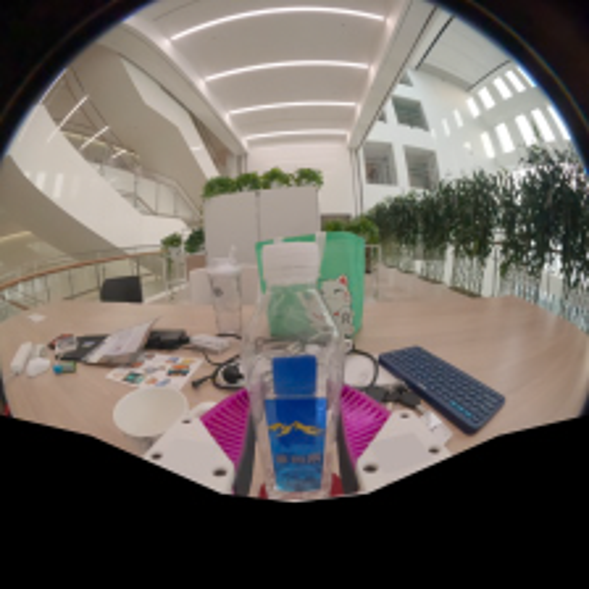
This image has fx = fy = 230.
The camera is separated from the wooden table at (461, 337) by 0.50 m.
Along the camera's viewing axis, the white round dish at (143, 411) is 0.17 m out.
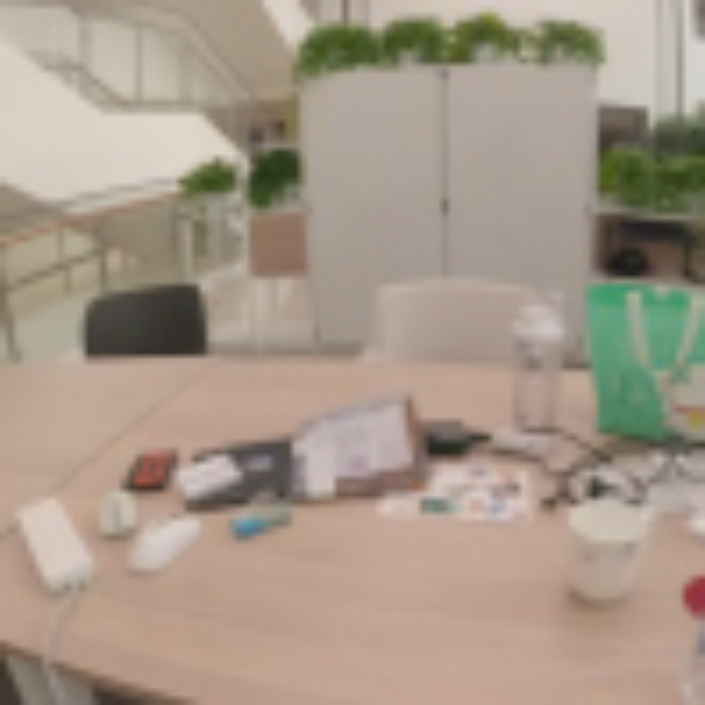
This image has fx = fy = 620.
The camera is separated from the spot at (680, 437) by 0.94 m.
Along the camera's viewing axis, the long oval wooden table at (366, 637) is 0.61 m out.
